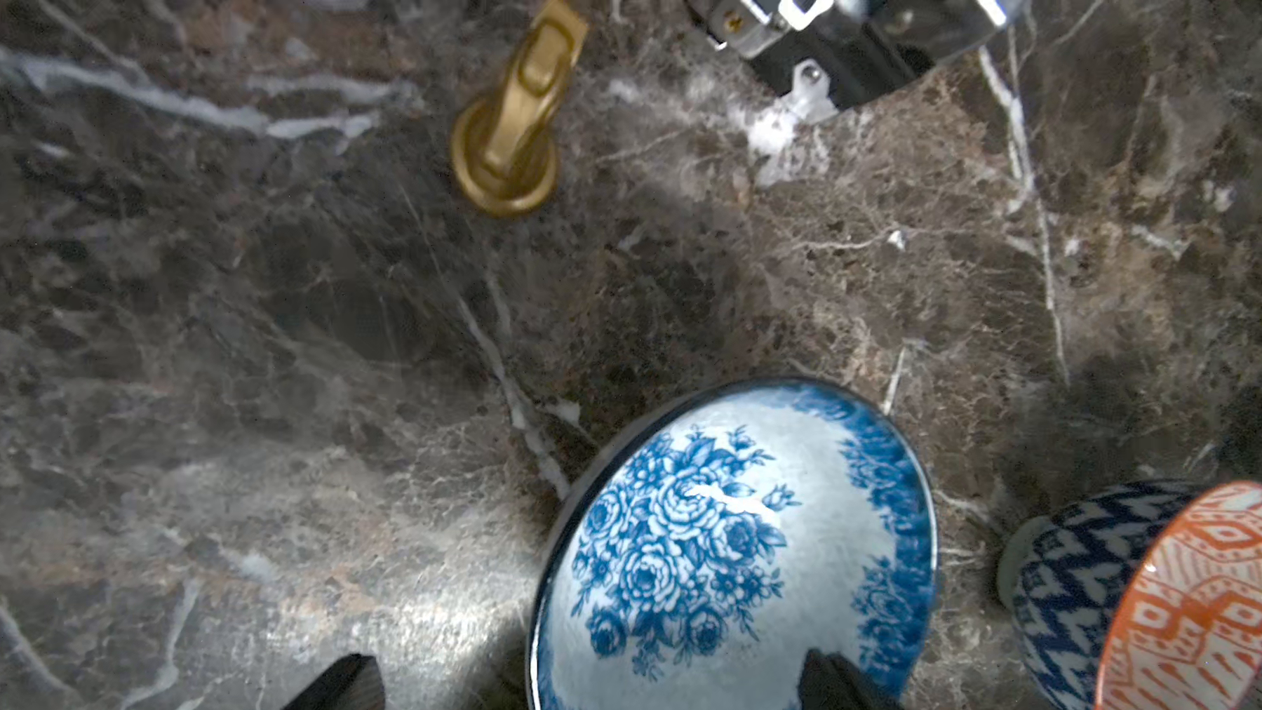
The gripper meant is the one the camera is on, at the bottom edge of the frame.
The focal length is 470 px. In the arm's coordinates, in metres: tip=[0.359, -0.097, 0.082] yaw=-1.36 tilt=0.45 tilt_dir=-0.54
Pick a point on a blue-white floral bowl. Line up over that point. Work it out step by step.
Blue-white floral bowl: at (745, 533)
Going straight down, the gripper lands at: (528, 542)
Offset right in the picture ~ 0.063 m
Offset up in the picture ~ 0.005 m
Picture right, in the arm's axes = (cos(yaw), sin(yaw)) = (cos(-1.36), sin(-1.36)) = (0.209, -0.978)
Picture up, in the arm's axes = (-sin(yaw), cos(yaw)) = (0.978, 0.209)
Move = offset right * picture right + offset up * picture up = 0.063 * (0.209, -0.978) + 0.005 * (0.978, 0.209) = (0.018, -0.061) m
Goal = tip + move = (0.359, -0.097) + (0.018, -0.061) = (0.377, -0.158) m
Length of the move = sqrt(0.018**2 + (-0.061)**2) = 0.064 m
Lined up to begin with (within 0.02 m)? 0.064 >= 0.02, so no
